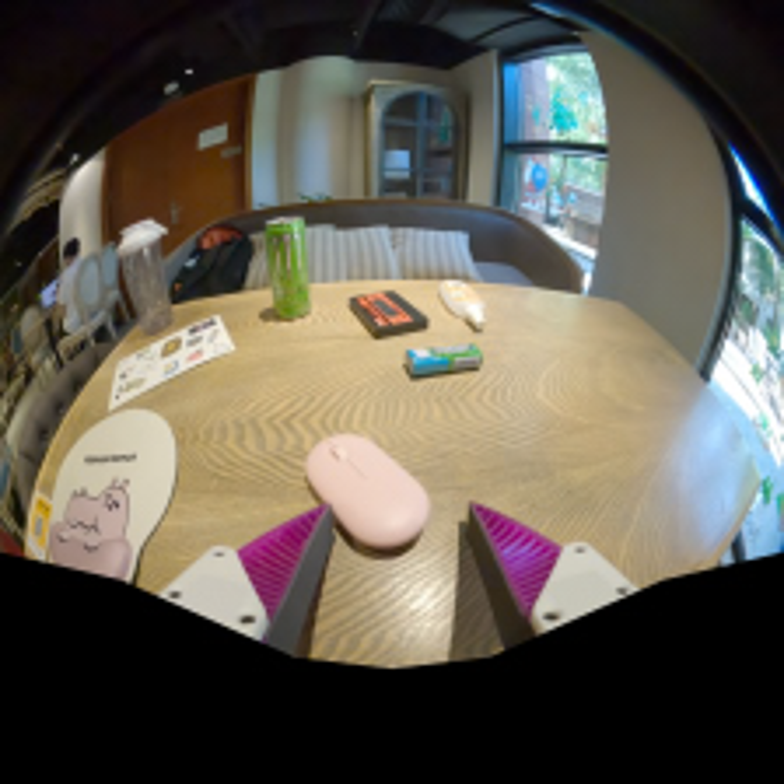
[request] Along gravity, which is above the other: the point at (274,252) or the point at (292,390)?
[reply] The point at (274,252)
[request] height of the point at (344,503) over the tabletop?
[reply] 2.0 cm
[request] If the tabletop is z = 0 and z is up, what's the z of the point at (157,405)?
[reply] 0.0 cm
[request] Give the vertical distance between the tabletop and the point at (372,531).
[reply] 2.0 cm
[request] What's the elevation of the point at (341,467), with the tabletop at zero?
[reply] 1.9 cm
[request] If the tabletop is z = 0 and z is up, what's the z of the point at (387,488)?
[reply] 2.3 cm
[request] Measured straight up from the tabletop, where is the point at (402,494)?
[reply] 2.3 cm
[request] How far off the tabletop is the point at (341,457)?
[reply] 2.0 cm
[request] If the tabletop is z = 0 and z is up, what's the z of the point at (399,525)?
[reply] 2.2 cm
